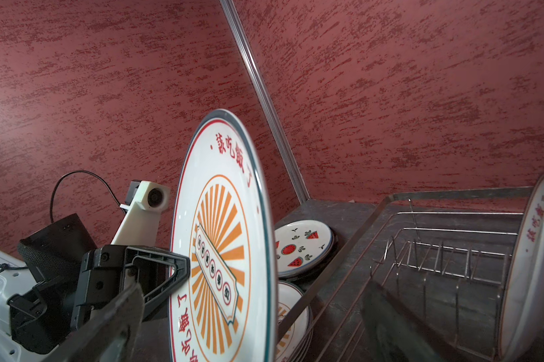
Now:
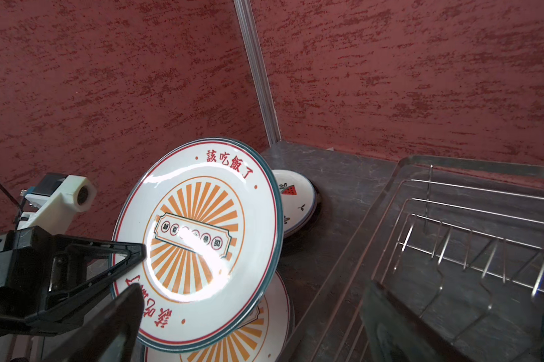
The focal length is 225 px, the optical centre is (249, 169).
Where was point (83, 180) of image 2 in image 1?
moved
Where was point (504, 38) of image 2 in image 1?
[446, 105]
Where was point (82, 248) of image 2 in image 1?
moved
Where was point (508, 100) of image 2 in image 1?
[470, 145]
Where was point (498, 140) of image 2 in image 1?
[479, 177]
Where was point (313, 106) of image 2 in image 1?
[330, 167]
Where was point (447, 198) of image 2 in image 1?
[446, 229]
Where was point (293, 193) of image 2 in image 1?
[316, 237]
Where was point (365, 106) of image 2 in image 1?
[369, 163]
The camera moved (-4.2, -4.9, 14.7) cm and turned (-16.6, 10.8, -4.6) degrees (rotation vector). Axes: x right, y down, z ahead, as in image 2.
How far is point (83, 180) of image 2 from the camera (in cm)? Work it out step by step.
Same point in image 1: it moved, so can't triangulate
Estimated depth: about 25.6 cm
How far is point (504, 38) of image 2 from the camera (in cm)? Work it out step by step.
Same point in image 1: (446, 105)
Lens distortion: small, but non-square pixels can throw off triangulation
Estimated depth: about 31.9 cm
